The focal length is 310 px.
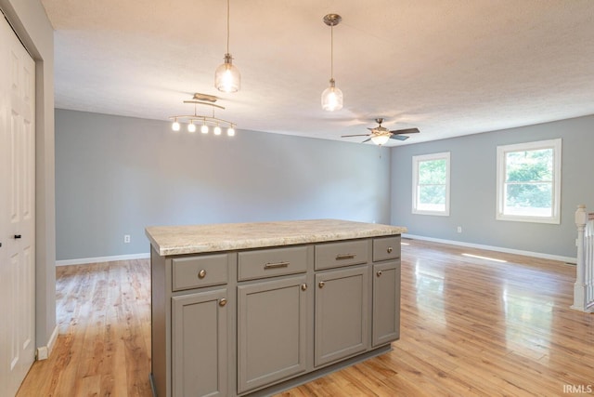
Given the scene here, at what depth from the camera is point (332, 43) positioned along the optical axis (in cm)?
263

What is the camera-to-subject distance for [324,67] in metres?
3.14

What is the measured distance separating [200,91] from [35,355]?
120 inches

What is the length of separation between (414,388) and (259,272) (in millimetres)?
1208

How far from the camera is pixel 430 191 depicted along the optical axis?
7699mm

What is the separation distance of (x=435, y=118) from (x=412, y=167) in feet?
9.44

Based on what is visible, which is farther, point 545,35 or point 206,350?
point 545,35

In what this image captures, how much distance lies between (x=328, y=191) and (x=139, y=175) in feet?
13.5

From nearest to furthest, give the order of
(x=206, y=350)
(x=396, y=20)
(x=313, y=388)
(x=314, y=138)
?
(x=206, y=350)
(x=313, y=388)
(x=396, y=20)
(x=314, y=138)

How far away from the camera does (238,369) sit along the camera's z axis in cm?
165

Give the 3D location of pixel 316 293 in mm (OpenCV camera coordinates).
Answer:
(122, 577, 1916)

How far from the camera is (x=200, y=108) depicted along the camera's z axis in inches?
191

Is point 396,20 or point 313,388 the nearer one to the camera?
point 313,388

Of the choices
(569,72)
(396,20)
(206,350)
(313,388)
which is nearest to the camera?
(206,350)

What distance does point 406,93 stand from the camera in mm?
3959

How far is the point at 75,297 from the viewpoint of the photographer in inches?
140

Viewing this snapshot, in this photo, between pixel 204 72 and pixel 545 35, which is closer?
pixel 545 35

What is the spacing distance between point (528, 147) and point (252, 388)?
21.0 ft

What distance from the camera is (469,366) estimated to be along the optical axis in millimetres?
2145

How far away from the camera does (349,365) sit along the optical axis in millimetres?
2146

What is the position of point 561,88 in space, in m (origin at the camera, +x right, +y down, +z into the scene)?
(3.15, -1.30, 3.74)

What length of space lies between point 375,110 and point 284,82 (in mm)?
1787

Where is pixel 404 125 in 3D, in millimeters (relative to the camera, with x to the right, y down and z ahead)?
(1995, -1365, 5852)
